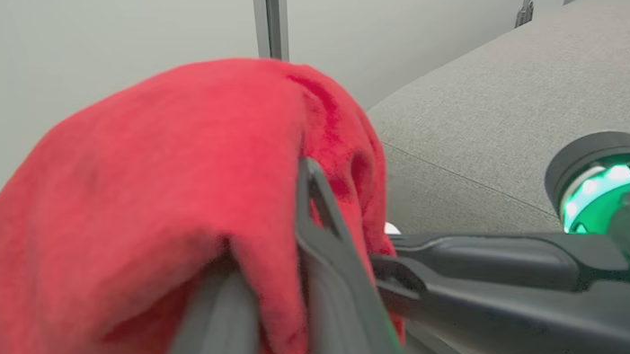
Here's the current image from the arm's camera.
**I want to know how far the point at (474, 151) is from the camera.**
The picture puts the point at (474, 151) at a depth of 48.3 cm.

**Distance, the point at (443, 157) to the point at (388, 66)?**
The point at (388, 66) lies at a distance from the point at (443, 157) of about 57.5 cm.

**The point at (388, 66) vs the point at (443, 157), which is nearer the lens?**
Checking the point at (388, 66) against the point at (443, 157), the one with less depth is the point at (443, 157).

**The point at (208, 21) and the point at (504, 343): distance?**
The 3D distance between the point at (208, 21) and the point at (504, 343) comes to 61.8 cm.

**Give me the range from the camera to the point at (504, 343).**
The point at (504, 343) appears at a camera distance of 10.1 cm.

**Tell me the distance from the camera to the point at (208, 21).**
Looking through the camera, the point at (208, 21) is about 62.4 cm away.

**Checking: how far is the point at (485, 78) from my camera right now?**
The point at (485, 78) sits 60.3 cm from the camera.

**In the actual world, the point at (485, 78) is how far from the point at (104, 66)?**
Taking depth into account, the point at (485, 78) and the point at (104, 66) are 50.6 cm apart.

